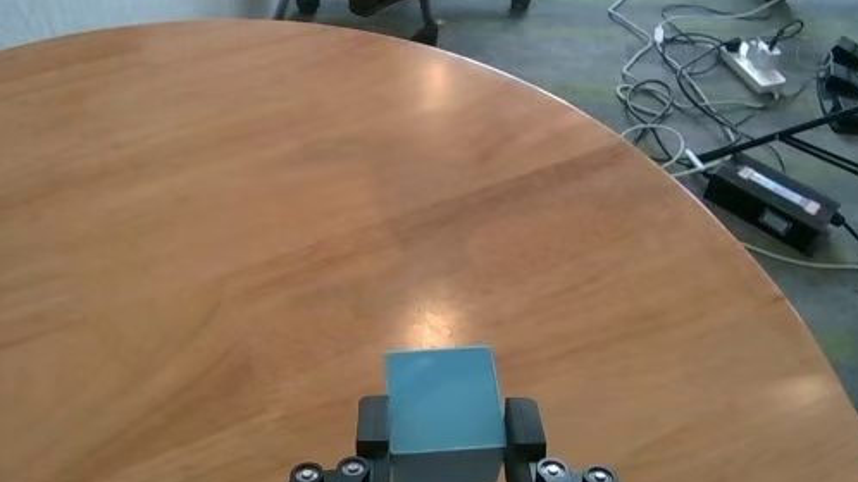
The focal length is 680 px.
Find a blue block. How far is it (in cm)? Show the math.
Location: (445, 398)
Endpoints: (392, 423), (502, 416)
Span in the image = √((502 - 392)² + (423 - 416)²) = 110 px
Physical span ≈ 2.8 cm
Depth = focal length · physical span / span in the image = 680 · 2.8 / 110 = 17.3 cm
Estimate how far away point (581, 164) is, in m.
0.37
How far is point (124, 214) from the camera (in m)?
0.34
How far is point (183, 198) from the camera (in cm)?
34.7
